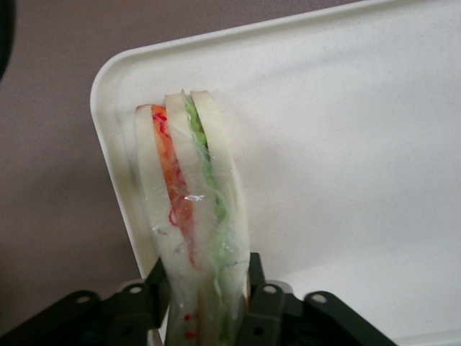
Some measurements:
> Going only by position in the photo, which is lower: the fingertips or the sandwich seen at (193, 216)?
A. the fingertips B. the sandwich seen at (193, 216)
A
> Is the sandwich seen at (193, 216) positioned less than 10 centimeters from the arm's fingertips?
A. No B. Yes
B
